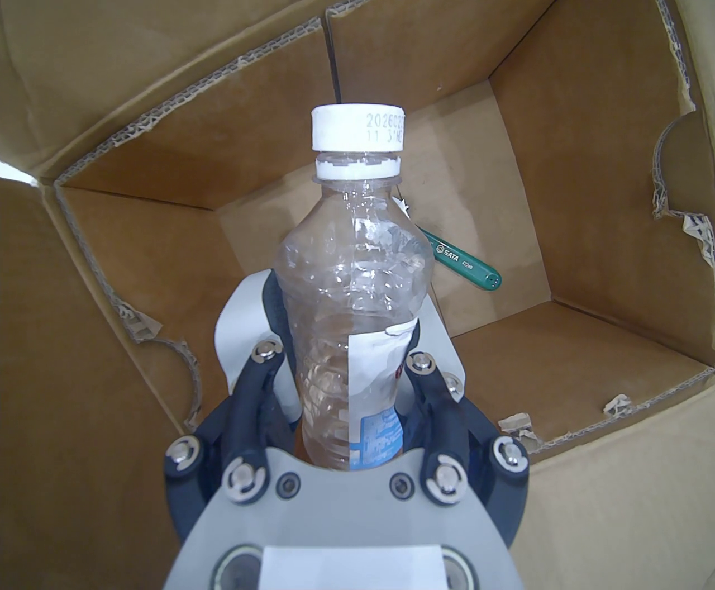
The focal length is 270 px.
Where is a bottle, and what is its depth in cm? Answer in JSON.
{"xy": [353, 269], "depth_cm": 8.7}
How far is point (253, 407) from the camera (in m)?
0.07
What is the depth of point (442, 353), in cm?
9.8
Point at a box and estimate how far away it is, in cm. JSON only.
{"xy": [559, 146], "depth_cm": 20.0}
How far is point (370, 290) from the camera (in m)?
0.09
